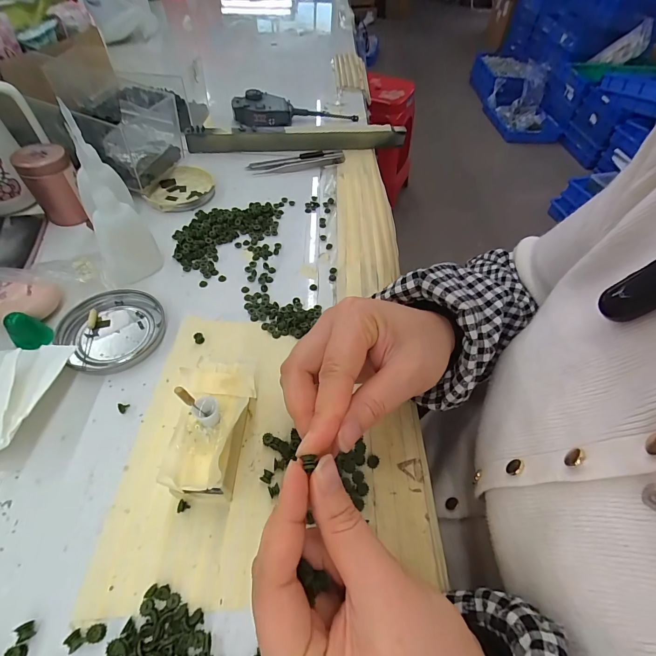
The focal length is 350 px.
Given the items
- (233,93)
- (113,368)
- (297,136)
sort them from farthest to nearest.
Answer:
(233,93) > (297,136) > (113,368)

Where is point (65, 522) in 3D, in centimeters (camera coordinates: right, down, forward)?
(-15.4, 11.4, 20.4)

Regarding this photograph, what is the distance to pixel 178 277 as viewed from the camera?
32.5 centimetres

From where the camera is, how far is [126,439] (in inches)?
9.22

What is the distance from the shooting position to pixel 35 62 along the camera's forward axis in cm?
42.9

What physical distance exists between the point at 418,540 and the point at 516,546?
0.174 ft

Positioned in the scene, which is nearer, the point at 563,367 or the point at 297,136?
the point at 563,367

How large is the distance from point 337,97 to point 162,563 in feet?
2.196

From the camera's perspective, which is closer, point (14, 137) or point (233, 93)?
point (14, 137)

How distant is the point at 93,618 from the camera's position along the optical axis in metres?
0.179

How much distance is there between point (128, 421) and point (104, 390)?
1.35 inches

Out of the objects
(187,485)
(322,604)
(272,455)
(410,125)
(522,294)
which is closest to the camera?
(322,604)

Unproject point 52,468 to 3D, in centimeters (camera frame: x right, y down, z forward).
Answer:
(-17.5, 8.9, 22.0)

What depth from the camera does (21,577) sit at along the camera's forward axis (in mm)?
187

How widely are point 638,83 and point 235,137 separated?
2449mm

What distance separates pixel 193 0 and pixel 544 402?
1404 mm

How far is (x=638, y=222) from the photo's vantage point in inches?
7.64

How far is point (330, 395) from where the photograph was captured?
0.168 metres

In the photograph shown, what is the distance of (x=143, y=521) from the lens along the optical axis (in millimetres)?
207

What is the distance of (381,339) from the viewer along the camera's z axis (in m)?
0.194

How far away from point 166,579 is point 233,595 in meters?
0.038

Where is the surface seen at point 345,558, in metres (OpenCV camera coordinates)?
(0.007, 0.094, 0.141)

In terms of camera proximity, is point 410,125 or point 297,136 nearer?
point 297,136
